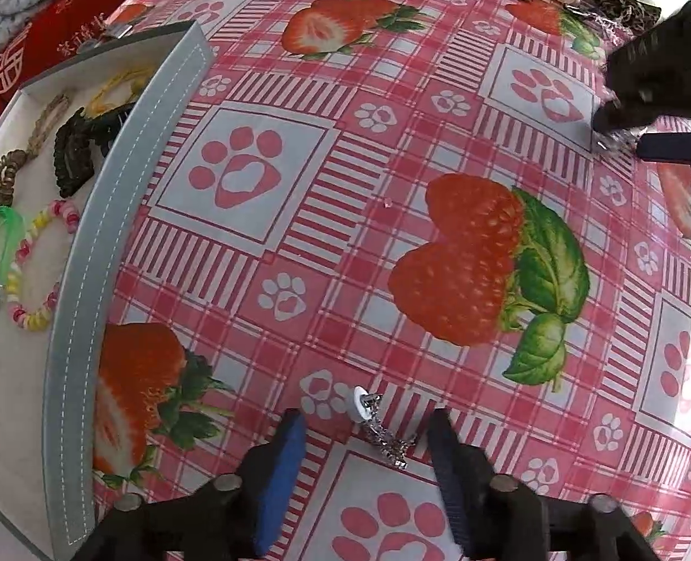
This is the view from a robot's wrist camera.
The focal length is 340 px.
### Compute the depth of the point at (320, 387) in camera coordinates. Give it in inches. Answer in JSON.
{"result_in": 4.9}

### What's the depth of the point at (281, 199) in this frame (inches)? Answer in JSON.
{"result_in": 5.6}

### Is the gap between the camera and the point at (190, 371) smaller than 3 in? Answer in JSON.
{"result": false}

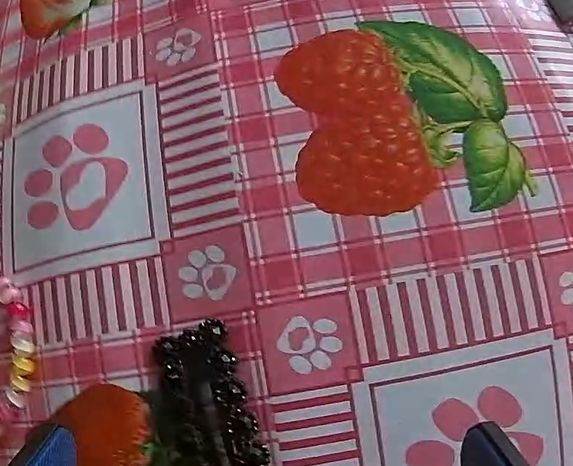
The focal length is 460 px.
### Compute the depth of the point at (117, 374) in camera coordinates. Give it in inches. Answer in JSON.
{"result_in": 5.7}

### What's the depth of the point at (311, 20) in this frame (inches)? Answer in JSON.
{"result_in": 6.7}

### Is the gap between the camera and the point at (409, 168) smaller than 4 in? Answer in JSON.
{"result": false}

